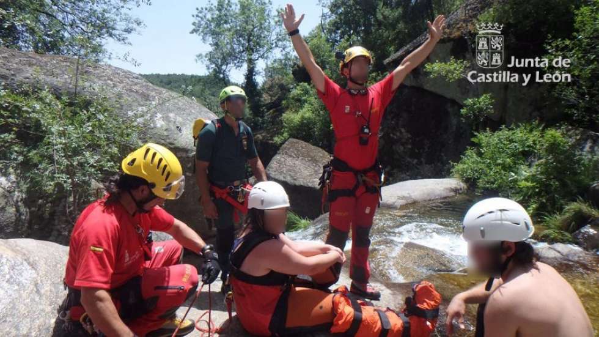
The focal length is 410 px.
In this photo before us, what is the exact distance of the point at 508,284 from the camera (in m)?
1.93

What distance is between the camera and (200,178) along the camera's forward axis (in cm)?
406

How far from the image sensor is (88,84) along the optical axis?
6.11 m

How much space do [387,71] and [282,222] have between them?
19.5m

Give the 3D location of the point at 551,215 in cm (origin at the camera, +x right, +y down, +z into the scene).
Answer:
(432, 81, 705)

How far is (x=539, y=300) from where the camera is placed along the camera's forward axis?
6.01ft

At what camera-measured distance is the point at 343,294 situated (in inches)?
122

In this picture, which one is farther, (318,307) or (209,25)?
(209,25)

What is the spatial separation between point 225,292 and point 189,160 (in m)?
3.10

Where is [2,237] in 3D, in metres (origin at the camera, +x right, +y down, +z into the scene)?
(-3.49, 0.81, 4.83)

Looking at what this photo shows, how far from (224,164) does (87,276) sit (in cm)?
204

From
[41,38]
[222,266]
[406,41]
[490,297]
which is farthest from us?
[406,41]

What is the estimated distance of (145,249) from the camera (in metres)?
3.02

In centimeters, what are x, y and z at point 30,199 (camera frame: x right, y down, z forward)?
(-335, 39, 512)

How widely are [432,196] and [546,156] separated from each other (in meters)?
2.64

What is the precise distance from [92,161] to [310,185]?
5.81 m

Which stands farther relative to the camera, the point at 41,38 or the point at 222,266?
the point at 41,38

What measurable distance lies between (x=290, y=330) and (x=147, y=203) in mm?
1320

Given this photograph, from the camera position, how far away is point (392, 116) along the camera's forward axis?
54.9 ft

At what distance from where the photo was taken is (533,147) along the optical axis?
9164mm

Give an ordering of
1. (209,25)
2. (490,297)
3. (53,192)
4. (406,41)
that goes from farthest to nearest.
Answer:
(209,25) > (406,41) > (53,192) > (490,297)

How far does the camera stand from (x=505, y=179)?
8.54 metres
